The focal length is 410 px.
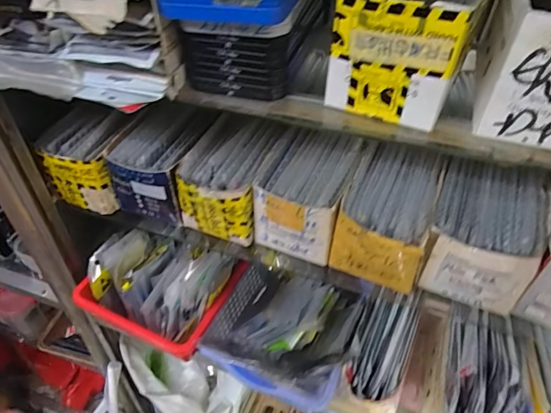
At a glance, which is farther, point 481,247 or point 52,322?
point 52,322

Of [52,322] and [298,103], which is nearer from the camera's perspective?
[298,103]

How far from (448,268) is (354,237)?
0.325ft

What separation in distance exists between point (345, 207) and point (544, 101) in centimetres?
19.1

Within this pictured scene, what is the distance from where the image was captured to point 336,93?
34.7 cm

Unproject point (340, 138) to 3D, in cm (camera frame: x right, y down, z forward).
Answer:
(8.0, -8.4, 50.8)

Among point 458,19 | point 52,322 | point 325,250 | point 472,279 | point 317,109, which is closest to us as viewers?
point 458,19

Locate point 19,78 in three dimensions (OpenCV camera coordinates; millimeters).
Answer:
(-234, -118, 358)

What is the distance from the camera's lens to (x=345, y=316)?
0.564 m

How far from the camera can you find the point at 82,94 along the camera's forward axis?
0.355 m

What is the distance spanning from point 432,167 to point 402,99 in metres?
0.170

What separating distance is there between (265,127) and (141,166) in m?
0.163

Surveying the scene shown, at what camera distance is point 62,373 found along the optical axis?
1.314 m

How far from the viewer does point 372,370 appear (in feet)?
1.695

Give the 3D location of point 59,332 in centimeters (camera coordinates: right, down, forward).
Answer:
(-54.7, 32.0, 100.2)

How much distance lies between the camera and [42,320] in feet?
3.223

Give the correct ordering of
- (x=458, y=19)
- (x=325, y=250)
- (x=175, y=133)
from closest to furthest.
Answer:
(x=458, y=19), (x=325, y=250), (x=175, y=133)

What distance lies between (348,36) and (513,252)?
0.248m

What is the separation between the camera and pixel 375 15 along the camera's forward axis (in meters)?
0.287

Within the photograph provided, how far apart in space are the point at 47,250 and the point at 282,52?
45.8cm

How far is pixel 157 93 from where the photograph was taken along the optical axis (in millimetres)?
350

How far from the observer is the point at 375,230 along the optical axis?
0.411 m

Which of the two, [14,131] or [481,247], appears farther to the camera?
[14,131]
